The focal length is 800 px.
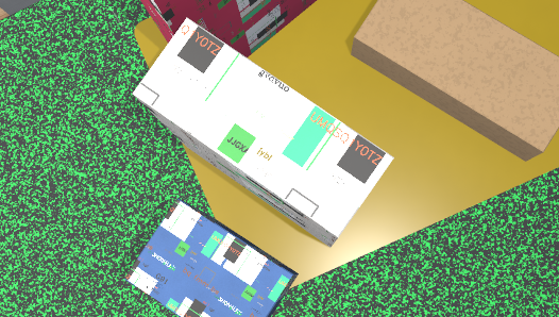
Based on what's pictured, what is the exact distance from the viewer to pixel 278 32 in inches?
28.36

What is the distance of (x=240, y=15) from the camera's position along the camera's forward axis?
23.99 inches

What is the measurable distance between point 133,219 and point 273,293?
22.1cm

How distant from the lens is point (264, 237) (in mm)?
695

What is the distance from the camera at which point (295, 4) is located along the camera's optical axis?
688mm

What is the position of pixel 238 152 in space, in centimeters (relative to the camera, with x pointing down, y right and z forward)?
(-0.4, -2.5, 48.6)

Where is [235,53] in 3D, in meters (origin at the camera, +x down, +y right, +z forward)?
(-0.065, -0.027, 0.495)

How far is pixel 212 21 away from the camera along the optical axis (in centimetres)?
57.7

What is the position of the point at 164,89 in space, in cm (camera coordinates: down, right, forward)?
(-4.2, -7.1, 49.3)

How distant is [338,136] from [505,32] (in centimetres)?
24.1

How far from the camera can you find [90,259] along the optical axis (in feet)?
2.296

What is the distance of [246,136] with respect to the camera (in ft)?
1.598

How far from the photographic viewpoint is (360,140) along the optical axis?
1.587 feet

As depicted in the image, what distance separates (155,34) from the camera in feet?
2.378
